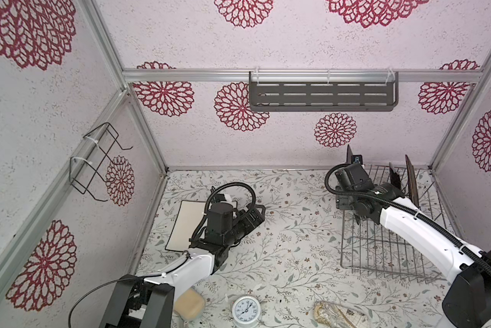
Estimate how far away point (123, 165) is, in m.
0.99
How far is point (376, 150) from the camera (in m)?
1.23
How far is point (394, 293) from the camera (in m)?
0.90
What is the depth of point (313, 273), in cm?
93.9
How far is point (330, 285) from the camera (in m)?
0.92
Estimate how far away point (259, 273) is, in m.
0.94
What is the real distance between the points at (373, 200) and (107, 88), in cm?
86.7
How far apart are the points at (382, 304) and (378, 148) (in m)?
0.64
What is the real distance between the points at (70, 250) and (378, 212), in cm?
77.8
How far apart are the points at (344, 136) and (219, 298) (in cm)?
77.0
